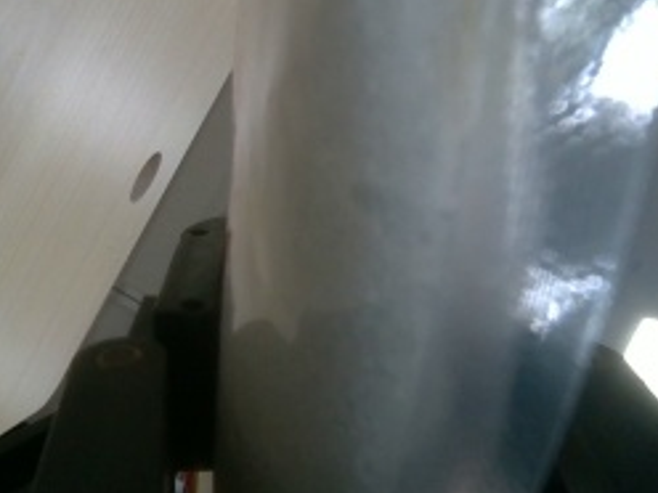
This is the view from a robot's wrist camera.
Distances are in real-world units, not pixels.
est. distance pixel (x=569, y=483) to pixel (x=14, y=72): 26.2 centimetres.
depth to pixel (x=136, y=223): 58.7 centimetres.
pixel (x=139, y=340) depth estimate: 7.4 centimetres.
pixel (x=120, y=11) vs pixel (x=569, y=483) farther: Pixel (x=120, y=11).
